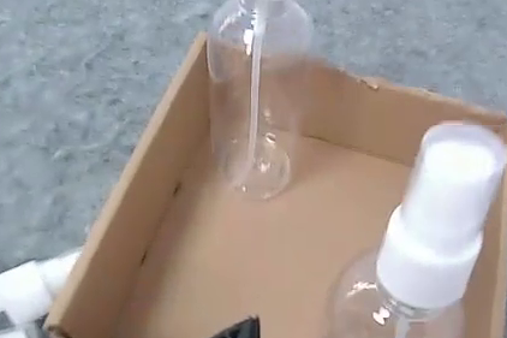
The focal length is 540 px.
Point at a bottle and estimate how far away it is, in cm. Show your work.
Pixel: (258, 39)
Edges: (209, 75), (304, 75)
Span in the image = 304 − 209 = 95 px
Real span ≈ 4.6 cm
Depth = focal length × real span ÷ span in the image = 540 × 4.6 ÷ 95 = 26.1 cm
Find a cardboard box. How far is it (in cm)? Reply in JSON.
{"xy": [184, 258], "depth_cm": 28.6}
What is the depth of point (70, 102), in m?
0.324
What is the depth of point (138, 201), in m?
0.262
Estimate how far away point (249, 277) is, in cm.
28.5
